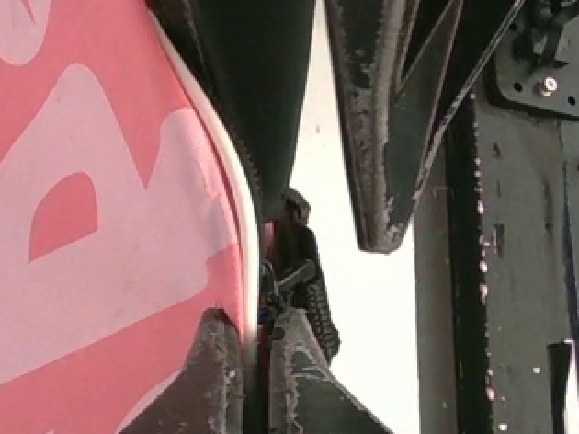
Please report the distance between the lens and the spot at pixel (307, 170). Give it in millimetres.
400
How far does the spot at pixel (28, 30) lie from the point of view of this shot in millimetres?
216
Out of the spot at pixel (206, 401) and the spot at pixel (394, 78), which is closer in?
spot at pixel (206, 401)
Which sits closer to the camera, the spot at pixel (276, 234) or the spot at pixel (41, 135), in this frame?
spot at pixel (276, 234)
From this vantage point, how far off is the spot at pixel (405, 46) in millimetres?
141
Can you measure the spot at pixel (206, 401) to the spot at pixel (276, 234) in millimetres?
59
